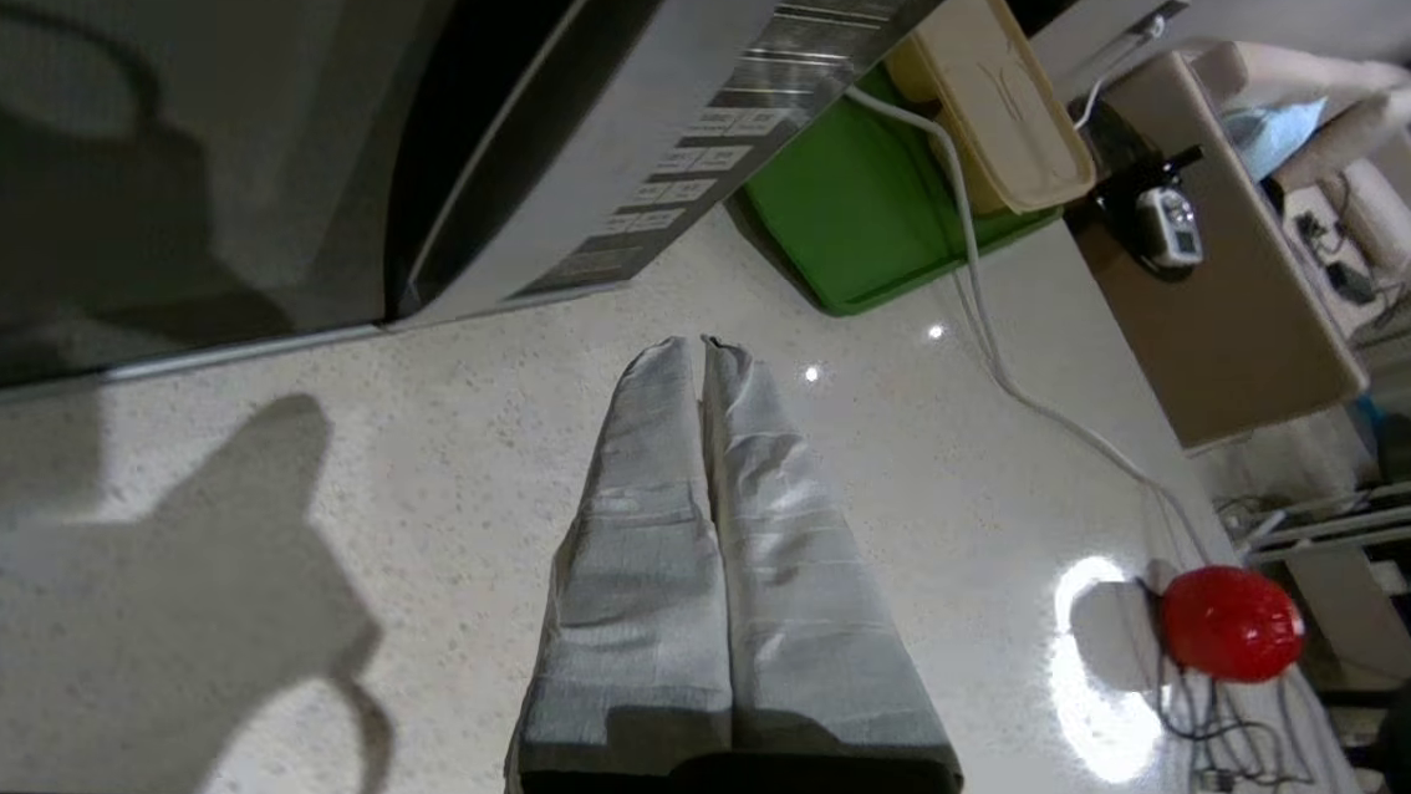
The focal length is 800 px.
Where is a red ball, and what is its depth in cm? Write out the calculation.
Location: (1231, 616)
Opposite edges: (1233, 568), (1233, 680)
Size in the image = 680 - 568 = 112 px
Physical size ≈ 6.7 cm
Depth = focal length * physical size / size in the image = 800 * 6.7 / 112 = 47.9 cm
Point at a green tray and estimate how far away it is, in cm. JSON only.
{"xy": [849, 196], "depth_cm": 48.3}
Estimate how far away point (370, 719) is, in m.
0.268
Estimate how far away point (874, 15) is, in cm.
20.5
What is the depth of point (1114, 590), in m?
0.509
